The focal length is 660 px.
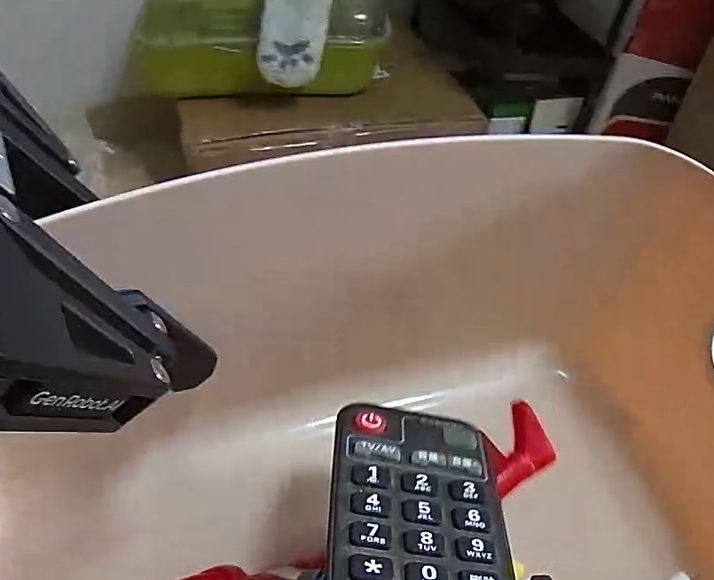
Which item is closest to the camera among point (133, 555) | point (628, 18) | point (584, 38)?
point (133, 555)

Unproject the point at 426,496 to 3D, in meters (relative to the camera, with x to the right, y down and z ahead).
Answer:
(0.016, 0.049, 0.151)

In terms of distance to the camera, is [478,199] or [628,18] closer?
[478,199]

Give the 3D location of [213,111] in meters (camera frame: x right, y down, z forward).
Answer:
(-0.182, -0.231, 0.810)

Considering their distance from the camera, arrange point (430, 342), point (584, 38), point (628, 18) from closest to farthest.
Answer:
point (430, 342), point (628, 18), point (584, 38)

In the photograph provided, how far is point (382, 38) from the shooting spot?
2.654 ft

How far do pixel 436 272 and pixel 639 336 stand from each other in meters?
0.092

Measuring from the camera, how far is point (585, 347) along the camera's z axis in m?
0.275

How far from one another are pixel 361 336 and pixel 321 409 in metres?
0.035

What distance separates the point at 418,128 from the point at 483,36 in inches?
6.93

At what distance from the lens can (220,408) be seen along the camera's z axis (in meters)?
0.243

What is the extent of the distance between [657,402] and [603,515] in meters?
0.052

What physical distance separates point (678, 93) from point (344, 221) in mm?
887

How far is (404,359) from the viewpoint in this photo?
26.1 cm

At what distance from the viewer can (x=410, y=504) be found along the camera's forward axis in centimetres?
14.7

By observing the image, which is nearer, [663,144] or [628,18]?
[628,18]

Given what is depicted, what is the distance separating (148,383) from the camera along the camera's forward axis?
139mm

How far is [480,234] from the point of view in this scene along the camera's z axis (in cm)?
22.6

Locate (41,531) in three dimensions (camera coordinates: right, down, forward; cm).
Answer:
(-11.8, 8.1, 21.2)

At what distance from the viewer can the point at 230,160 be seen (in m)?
0.779

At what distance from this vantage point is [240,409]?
247mm

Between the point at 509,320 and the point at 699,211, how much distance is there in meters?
0.089

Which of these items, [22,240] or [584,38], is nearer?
[22,240]
